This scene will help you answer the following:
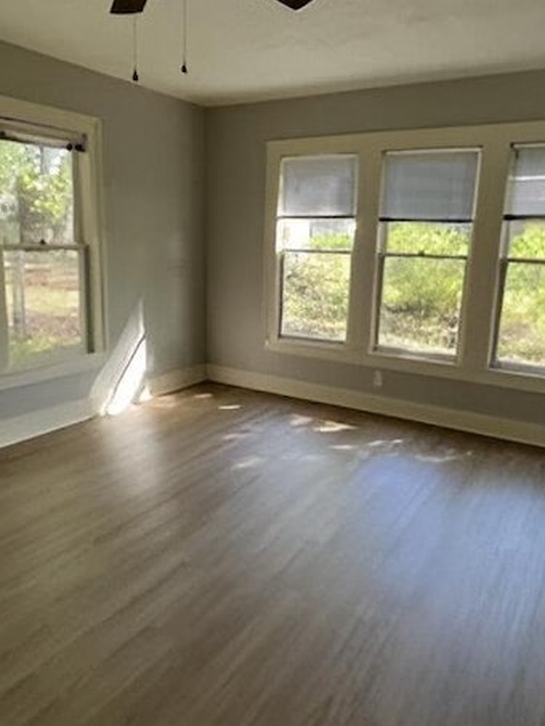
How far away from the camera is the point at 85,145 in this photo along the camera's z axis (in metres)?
4.05

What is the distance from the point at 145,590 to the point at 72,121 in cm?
317

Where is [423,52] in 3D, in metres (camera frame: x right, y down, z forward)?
(0.96, -1.97, 3.55)

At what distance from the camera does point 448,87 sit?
13.5ft

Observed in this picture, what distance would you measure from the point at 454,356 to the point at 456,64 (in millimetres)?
2071

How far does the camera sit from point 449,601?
7.82 feet

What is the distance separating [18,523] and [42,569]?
0.48 m

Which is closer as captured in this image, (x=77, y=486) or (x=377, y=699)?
(x=377, y=699)

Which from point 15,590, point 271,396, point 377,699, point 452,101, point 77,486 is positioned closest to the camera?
point 377,699

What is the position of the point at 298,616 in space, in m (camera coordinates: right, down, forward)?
(0.10, 1.00, 2.27)

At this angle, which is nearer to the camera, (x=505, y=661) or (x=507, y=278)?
(x=505, y=661)

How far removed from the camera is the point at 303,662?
203 cm

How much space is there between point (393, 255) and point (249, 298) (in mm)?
1422

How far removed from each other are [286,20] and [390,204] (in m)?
1.83

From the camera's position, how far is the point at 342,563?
2.63m

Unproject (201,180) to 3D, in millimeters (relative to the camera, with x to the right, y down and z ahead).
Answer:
(-658, -1694, 5216)

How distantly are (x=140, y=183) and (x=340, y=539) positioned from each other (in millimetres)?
3230

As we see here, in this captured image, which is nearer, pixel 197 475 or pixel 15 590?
pixel 15 590

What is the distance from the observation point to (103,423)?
441 centimetres

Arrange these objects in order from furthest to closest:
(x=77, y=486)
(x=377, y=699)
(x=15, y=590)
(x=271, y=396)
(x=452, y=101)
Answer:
1. (x=271, y=396)
2. (x=452, y=101)
3. (x=77, y=486)
4. (x=15, y=590)
5. (x=377, y=699)

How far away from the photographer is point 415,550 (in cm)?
275

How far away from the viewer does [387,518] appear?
305 centimetres

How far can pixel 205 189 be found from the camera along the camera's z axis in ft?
17.3
